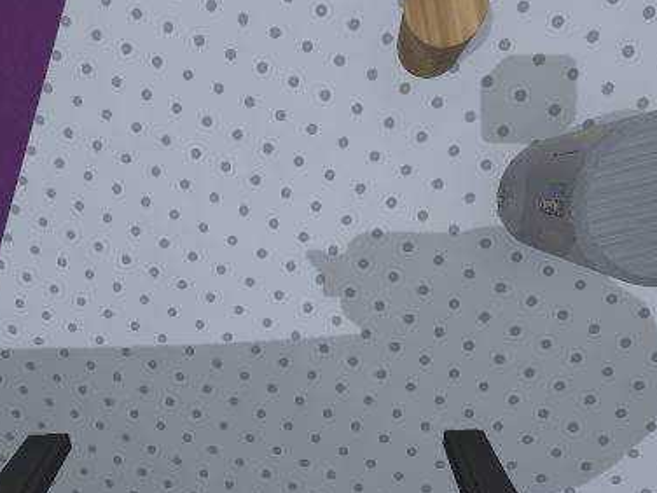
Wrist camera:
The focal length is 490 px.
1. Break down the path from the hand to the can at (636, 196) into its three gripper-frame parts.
That's 5.3 inches to the right, 1.1 inches up and 3.7 inches forward.
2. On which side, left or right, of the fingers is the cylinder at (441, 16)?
From what I can see, right.
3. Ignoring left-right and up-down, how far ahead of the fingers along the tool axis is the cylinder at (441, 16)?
6.8 inches ahead.
